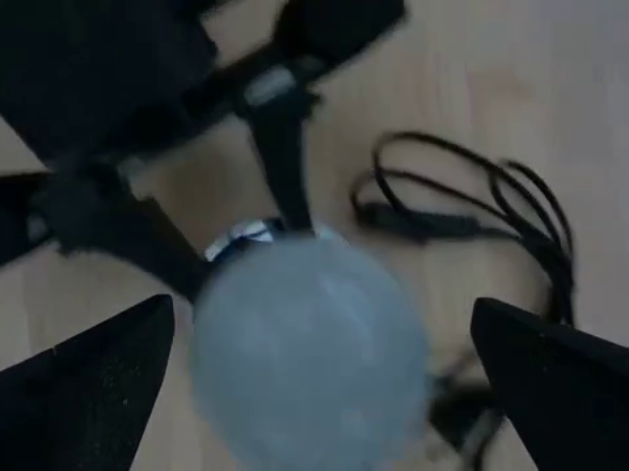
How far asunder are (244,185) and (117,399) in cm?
17.3

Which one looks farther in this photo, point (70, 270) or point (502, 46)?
point (502, 46)

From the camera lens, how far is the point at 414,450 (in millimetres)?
234

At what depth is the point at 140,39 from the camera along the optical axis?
0.091 metres

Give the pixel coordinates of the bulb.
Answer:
(311, 347)

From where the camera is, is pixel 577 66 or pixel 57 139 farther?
pixel 577 66

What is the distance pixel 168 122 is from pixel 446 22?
0.199 meters

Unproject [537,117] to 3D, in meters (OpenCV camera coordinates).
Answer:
(0.135, -0.072, 0.270)

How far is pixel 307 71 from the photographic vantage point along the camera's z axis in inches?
5.96

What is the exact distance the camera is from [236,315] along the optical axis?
0.317 ft

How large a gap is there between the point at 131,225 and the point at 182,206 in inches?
3.23

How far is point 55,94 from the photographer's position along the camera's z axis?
91 mm

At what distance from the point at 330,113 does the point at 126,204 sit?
14.1 centimetres

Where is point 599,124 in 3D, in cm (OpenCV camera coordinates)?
(17.4, -6.8, 27.5)

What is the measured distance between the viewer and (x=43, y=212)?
14.2cm

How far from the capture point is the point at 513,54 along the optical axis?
272 mm

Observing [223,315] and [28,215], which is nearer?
[223,315]

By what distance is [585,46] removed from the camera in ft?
0.919
